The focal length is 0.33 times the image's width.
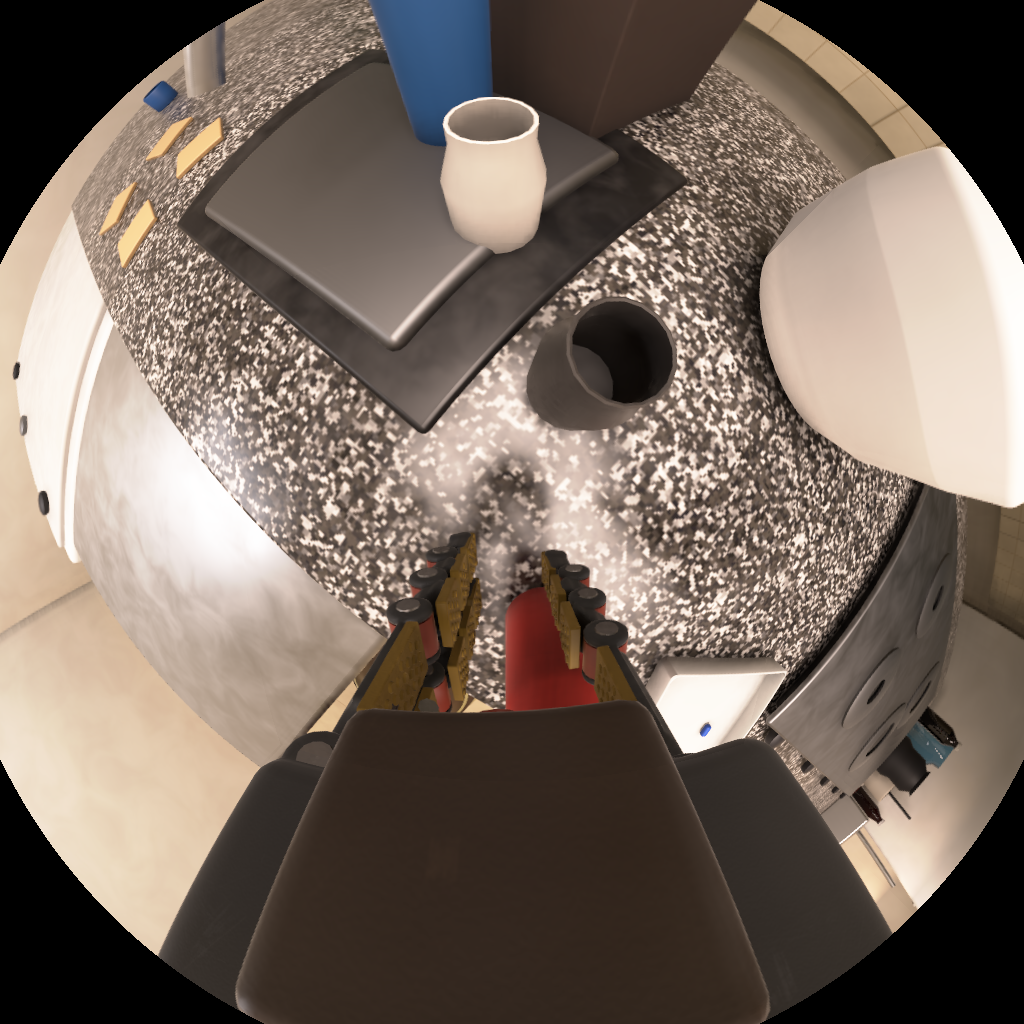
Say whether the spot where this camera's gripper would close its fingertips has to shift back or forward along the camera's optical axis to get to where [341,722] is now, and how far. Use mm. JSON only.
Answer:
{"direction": "back", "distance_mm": 108}

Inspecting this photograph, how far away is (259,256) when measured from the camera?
172 millimetres

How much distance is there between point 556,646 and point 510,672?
29 mm

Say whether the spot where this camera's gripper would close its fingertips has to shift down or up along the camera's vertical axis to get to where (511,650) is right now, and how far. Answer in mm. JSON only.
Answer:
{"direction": "down", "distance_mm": 45}

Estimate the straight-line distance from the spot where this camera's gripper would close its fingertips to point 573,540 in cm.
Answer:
8.5

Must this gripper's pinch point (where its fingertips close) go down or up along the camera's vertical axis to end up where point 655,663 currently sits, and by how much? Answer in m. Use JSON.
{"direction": "down", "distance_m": 0.099}

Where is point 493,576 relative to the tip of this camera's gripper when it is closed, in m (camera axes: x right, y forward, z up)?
(-0.012, 0.077, -0.011)

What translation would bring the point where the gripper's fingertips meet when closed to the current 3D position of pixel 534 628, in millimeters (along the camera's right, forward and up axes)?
(14, 25, -32)

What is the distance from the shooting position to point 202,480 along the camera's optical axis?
0.258 meters

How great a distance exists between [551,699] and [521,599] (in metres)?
0.100

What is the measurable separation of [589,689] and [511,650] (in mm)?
58

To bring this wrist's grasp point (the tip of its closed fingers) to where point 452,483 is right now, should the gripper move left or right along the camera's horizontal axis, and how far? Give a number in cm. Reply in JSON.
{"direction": "left", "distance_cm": 3.9}

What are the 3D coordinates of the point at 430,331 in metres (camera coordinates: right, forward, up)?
(-0.053, 0.197, 0.117)

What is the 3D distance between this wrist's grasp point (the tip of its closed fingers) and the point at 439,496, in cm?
9.1

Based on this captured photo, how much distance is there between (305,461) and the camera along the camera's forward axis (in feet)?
0.720

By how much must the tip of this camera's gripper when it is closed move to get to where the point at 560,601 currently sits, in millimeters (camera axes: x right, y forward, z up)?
(20, -32, 0)

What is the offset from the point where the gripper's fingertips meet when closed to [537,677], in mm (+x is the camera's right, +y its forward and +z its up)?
(13, -16, -43)

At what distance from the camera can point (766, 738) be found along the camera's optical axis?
0.296m

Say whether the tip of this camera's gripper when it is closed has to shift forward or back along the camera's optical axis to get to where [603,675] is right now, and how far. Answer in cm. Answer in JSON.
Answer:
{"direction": "back", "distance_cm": 7.8}

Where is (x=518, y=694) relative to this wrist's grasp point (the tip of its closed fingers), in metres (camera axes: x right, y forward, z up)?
(0.004, -0.017, -0.052)
